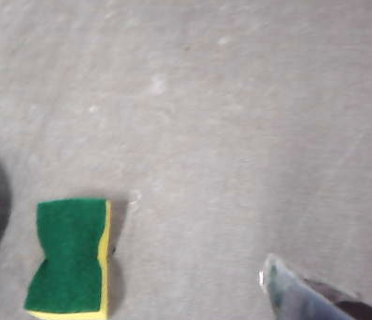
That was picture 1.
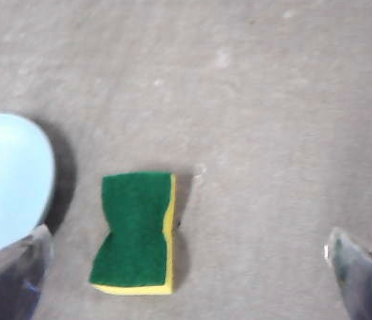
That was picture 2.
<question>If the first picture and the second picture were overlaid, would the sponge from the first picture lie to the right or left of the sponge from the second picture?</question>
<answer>left</answer>
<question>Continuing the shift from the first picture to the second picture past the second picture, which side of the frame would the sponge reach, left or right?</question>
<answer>right</answer>
